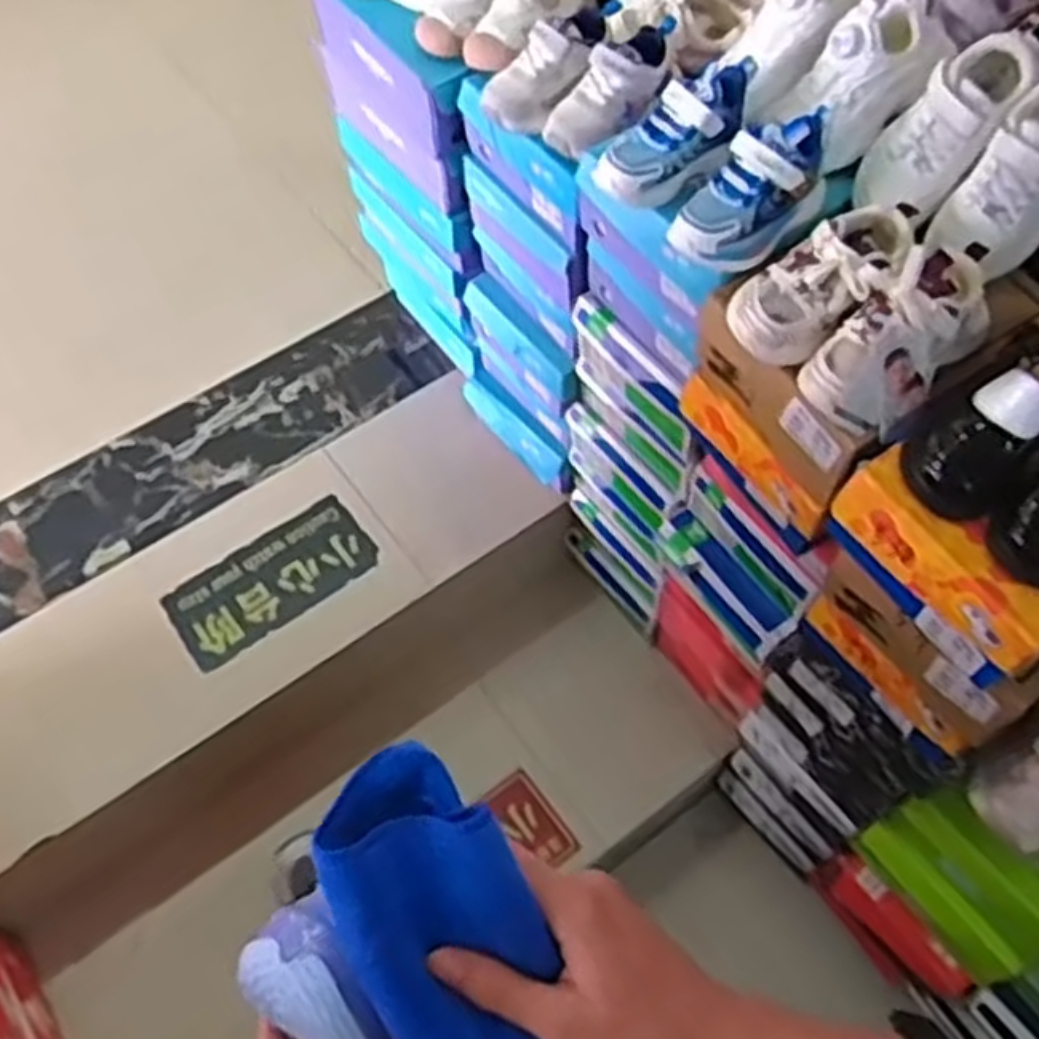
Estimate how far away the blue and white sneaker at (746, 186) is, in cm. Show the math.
Edge pixels: (826, 108), (706, 265)
Real size across the view ≈ 16.5 cm
Size in the image = √((826 - 706)² + (265 - 108)²) = 198 px
Focal length ≈ 1080 px
Depth = focal length · real size / size in the image = 1080 · 16.5 / 198 = 90.0 cm
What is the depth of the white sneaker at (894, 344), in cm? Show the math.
Edge pixels: (979, 265), (827, 419)
Real size across the view ≈ 16.6 cm
Size in the image = √((979 - 827)² + (419 - 265)²) = 216 px
Depth = focal length · real size / size in the image = 1080 · 16.6 / 216 = 83.0 cm
